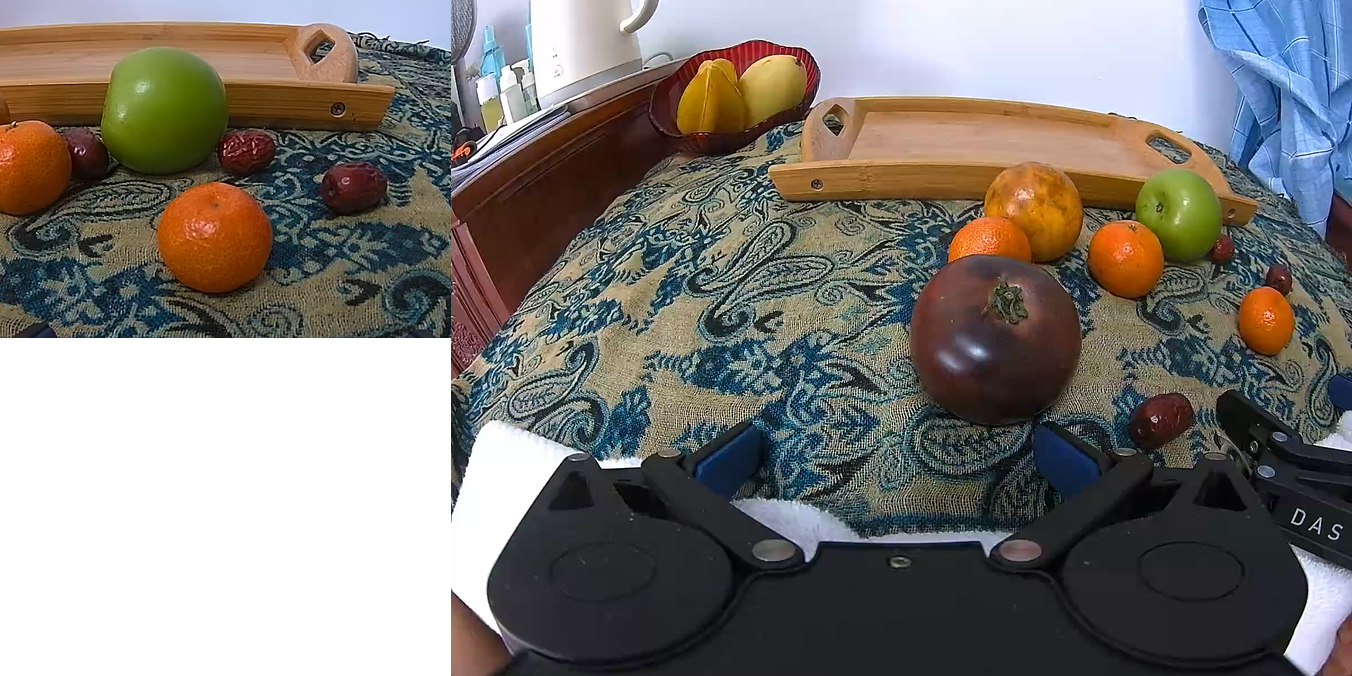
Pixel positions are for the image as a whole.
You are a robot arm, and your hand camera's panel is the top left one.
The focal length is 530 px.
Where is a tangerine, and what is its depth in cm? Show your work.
Location: (215, 236)
Endpoints: (182, 192), (248, 284)
Size in pixels = √((248 - 182)² + (284 - 192)²) = 113 px
True size ≈ 3.7 cm
Distance from the camera = focal length × true size / size in pixels = 530 × 3.7 / 113 = 17.4 cm
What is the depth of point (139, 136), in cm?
21.8
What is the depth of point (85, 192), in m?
0.223
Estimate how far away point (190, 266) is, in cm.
16.4
